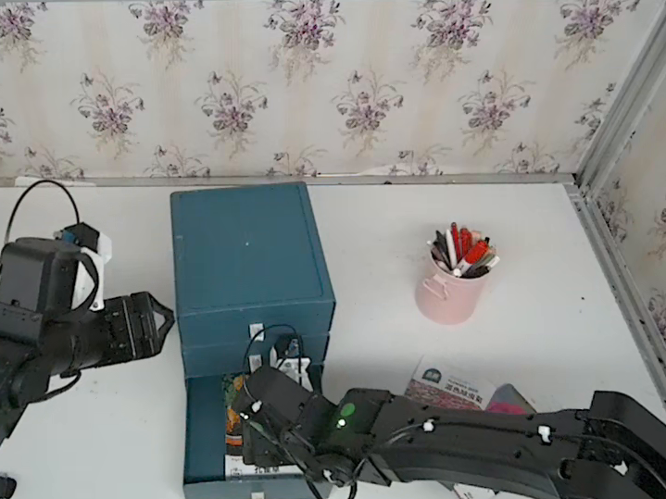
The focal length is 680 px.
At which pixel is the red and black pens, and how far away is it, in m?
(455, 248), 1.001 m
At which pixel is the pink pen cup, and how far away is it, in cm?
(447, 298), 97.3 cm
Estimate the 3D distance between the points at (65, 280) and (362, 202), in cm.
77.4
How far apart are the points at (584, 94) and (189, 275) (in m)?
0.777
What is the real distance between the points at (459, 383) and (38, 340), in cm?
62.9
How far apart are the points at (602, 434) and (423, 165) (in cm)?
80.9
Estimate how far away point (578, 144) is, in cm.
123.2
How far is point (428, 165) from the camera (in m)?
1.257
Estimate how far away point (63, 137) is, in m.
1.186
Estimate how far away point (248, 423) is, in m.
0.678
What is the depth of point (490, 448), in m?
0.518
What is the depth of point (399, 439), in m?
0.574
